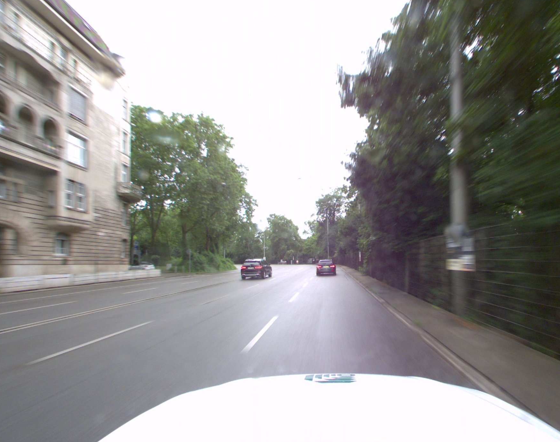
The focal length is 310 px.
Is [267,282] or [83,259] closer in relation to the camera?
[267,282]

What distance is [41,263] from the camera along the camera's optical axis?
23.5 m

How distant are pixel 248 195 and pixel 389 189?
4944 centimetres

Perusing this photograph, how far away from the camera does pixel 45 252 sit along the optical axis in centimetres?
2388

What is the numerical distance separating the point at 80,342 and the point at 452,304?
25.9 ft

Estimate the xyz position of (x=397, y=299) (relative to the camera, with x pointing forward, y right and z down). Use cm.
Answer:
(936, 386, 250)

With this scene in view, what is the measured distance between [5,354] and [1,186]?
20597mm

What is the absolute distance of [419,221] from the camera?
11.6 meters

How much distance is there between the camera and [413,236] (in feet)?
36.3

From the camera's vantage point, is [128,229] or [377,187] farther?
[128,229]

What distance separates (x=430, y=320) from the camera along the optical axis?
6.04 meters

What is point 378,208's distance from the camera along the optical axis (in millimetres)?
11199

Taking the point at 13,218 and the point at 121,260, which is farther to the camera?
the point at 121,260

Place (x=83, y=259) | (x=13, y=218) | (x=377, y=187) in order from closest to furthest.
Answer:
(x=377, y=187) < (x=13, y=218) < (x=83, y=259)

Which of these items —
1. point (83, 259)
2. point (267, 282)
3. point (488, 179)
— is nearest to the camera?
point (488, 179)

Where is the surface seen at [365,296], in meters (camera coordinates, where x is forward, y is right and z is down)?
(11.51, 3.44, 2.92)

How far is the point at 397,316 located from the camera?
7.16 meters

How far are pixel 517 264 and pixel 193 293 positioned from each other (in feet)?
43.5

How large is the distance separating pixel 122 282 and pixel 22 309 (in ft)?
51.0

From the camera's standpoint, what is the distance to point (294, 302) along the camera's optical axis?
35.0 ft

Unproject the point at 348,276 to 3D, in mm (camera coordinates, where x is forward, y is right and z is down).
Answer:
(23262, 5545, 4299)

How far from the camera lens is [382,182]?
10.9m

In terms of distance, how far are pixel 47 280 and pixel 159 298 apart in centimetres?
1111
